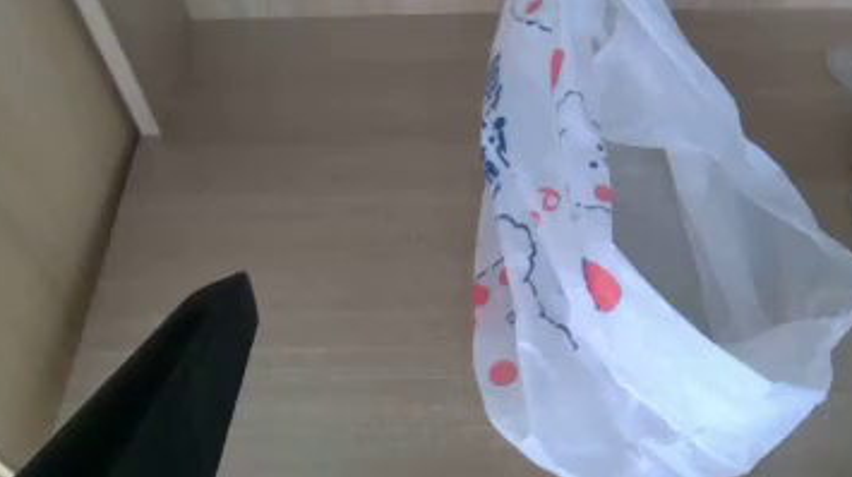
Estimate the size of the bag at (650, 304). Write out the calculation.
True size ≈ 26.3 cm
Edge pixels: (488, 87), (762, 454)
Size in pixels = sqrt((762 - 488)^2 + (454 - 87)^2) = 458 px
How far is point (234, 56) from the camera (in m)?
0.658
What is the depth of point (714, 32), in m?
0.675
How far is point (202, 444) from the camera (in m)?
0.109
